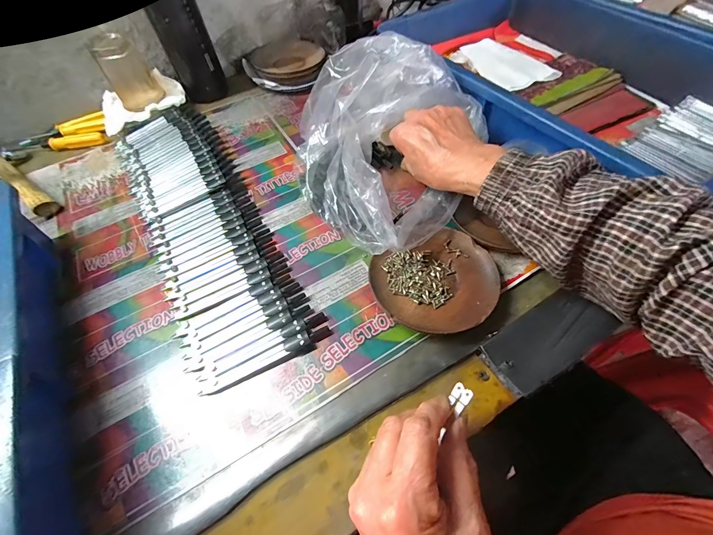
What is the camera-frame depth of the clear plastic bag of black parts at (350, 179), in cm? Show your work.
Opposite edges: (393, 32), (393, 250)
True size across the view ≈ 23.3 cm
Apparent size = 250 - 32 = 218 px
Focal length ≈ 320 px
Depth = focal length * true size / apparent size = 320 * 23.3 / 218 = 34.2 cm
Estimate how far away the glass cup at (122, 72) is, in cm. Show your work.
Opposite edges: (101, 32), (148, 105)
True size across the view ≈ 11.9 cm
Apparent size = sqrt((148 - 101)^2 + (105 - 32)^2) = 87 px
Depth = focal length * true size / apparent size = 320 * 11.9 / 87 = 43.8 cm
